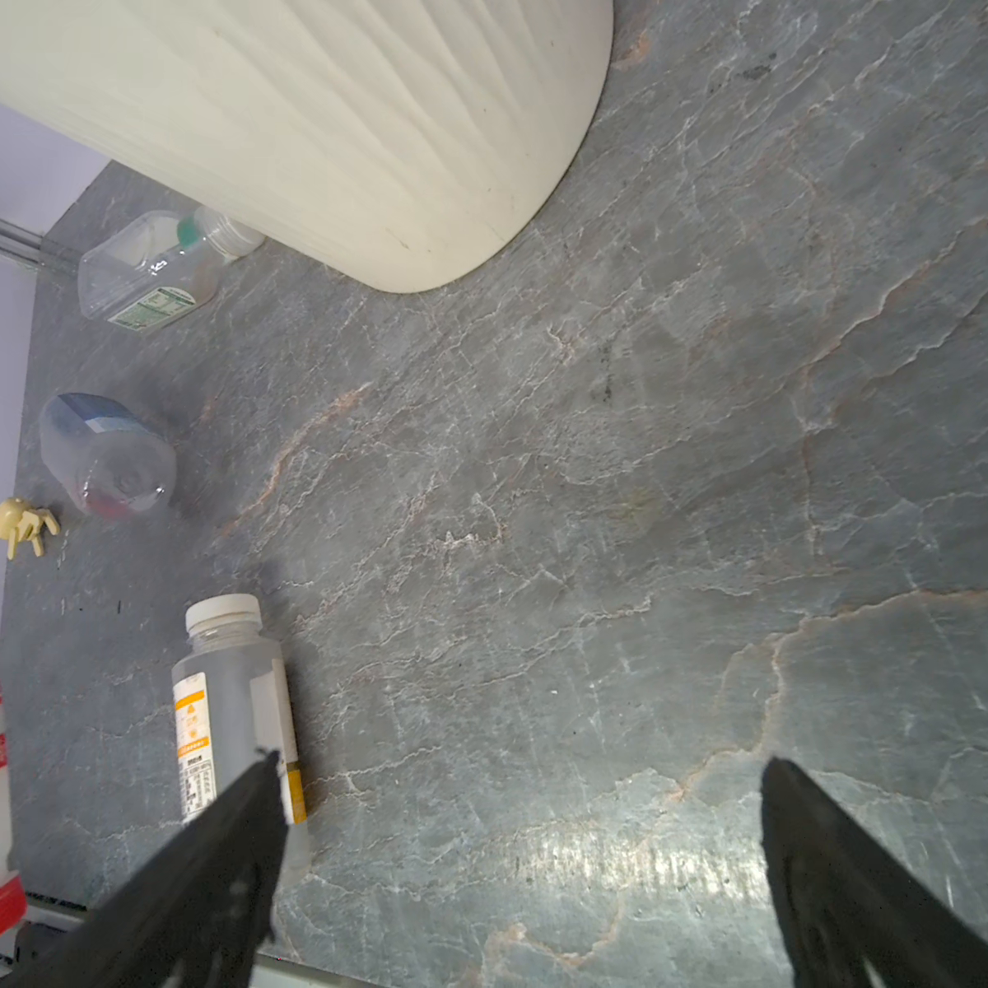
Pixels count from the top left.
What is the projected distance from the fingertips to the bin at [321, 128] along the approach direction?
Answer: 0.177 m
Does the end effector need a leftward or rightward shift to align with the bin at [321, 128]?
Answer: Left
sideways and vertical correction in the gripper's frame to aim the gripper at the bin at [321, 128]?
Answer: Left by 0.072 m; up by 0.103 m
